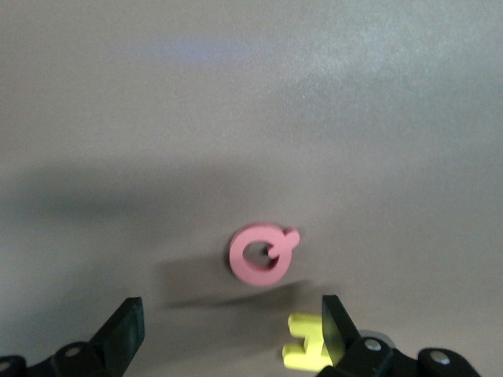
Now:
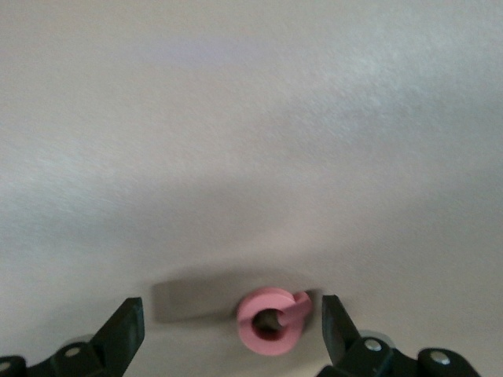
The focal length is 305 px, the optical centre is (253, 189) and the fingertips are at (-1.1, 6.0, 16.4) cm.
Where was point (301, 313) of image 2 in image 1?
[290, 246]
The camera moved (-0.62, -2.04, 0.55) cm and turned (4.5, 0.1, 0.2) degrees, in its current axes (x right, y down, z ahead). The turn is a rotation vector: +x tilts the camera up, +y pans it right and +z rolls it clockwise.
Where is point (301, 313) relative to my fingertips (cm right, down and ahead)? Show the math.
Same point in image 1: (290, 246)
Lens distortion: small
Without the rotation = (290, 246) rotated by (-4.5, -0.1, -0.2) degrees = (290, 271)
Parallax in y = 271 - 313 = -42 px
Pixels from centre = 271 - 189 = 82 px
Depth = (focal length * move down - pixels from centre * move ahead) / parallax = (305 * (-2.04) - 82 * 0.55) / (-42) = (-622.2 - 45.1) / (-42) = -667.3 / (-42) = 15.9 cm
Right of the camera = (x - centre x) * depth / focal length = (301 - 253) * 15.9 / 305 = 2.5 cm
Down from the camera = (y - centre y) * depth / focal length = (313 - 189) * 15.9 / 305 = 6.5 cm
From the fingertips = (right, down, depth) - fingertips = (2.5, 6.5, 15.9) - (-1.1, 6.0, 16.4) = (3.6, 0.5, -0.5) cm
Would closing now pinch that exact spot? maybe
